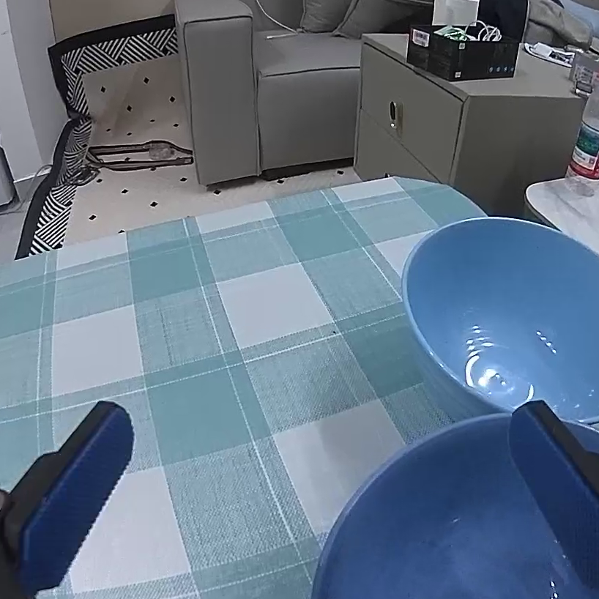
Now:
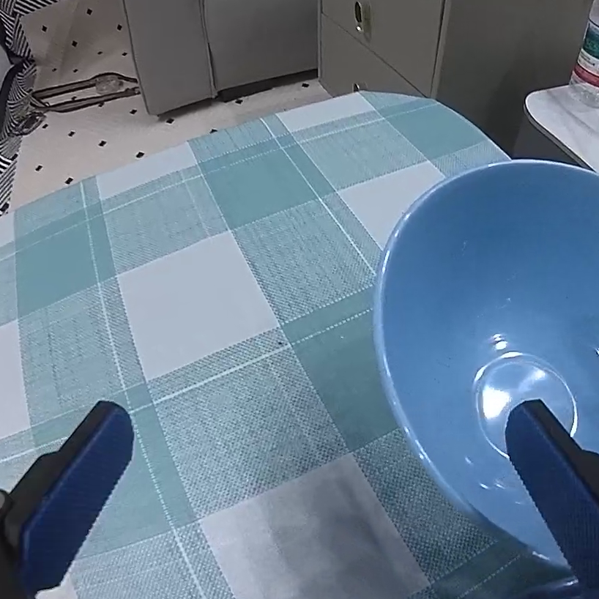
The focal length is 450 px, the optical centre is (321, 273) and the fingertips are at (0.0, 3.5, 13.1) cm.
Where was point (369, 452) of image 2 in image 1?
[391, 399]
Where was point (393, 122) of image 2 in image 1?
[417, 200]
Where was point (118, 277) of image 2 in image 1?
[217, 284]
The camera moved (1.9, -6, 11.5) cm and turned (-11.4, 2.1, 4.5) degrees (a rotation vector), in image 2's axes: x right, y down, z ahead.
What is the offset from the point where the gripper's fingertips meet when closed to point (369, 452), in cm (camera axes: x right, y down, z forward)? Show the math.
In image 1: (391, 399)
Lens distortion: small
Without the rotation = (391, 399) rotated by (11.4, -2.1, -4.5) degrees = (378, 301)
Disparity in y = 301 - 452 = -151 px
Pixels from centre = 301 - 273 = 28 px
Depth = (focal length * move down - pixels from centre * move ahead) / disparity = (450 * (-6) - 28 * 11.5) / (-151) = (-2700 - 322) / (-151) = -3022 / (-151) = 20.0 cm
Right of the camera: about 2.3 cm
Down from the camera: about 8.5 cm
From the fingertips = (right, down, depth) - fingertips = (2.3, 8.5, 20.0) - (0.0, 3.5, 13.1) = (2.3, 5.0, 6.9) cm
Between the fingers? no
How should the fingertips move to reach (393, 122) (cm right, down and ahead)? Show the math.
In image 1: (417, 200)
Lens distortion: too large to triangulate
Estimated depth: about 34.2 cm
Right of the camera: about 5.7 cm
Down from the camera: about -12.0 cm
From the fingertips = (right, down, depth) - fingertips = (5.7, -12.0, 34.2) - (0.0, 3.5, 13.1) = (5.7, -15.5, 21.1) cm
Between the fingers? no
